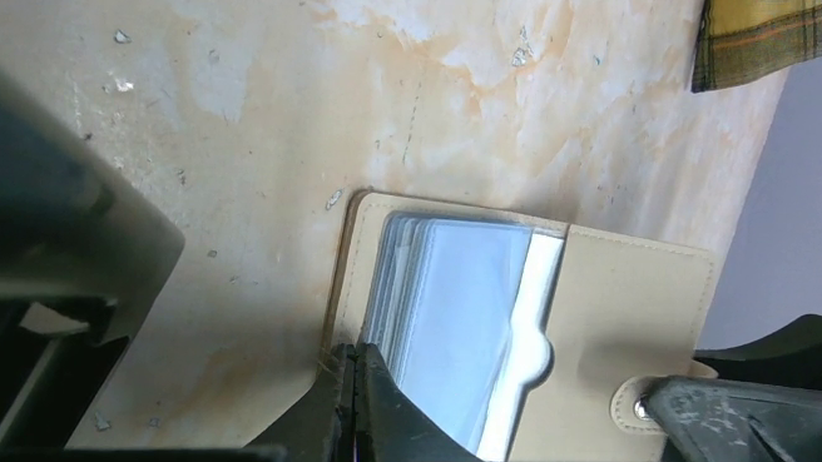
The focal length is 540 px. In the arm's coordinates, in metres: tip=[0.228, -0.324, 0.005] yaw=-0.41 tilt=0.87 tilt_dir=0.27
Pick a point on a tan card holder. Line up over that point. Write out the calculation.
Tan card holder: pixel (634, 286)
Where the gripper would land: (339, 348)
Offset right in the picture: about 0.101 m
Offset up in the picture: about 0.004 m
Picture right, in the arm's axes = (cos(yaw), sin(yaw)) = (cos(-0.41), sin(-0.41)) = (0.917, -0.399)
Picture up, in the arm's axes = (-sin(yaw), cos(yaw)) = (0.399, 0.917)
Move = offset right * picture right + offset up * picture up = 0.101 * (0.917, -0.399) + 0.004 * (0.399, 0.917) = (0.094, -0.037) m
Target = tip + move = (0.228, -0.324) + (0.094, -0.037) = (0.322, -0.361) m
Distance to move = sqrt(0.094^2 + (-0.037)^2) = 0.101 m
Lined up before the move (within 0.02 m)? 0.101 >= 0.02, so no
